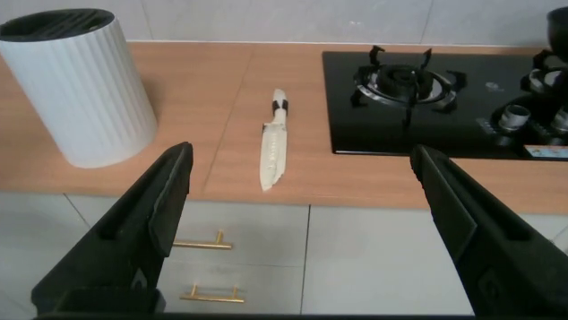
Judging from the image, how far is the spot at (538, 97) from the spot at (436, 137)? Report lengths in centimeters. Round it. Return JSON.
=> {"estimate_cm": 30}
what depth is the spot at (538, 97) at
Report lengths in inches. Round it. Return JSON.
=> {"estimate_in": 24}
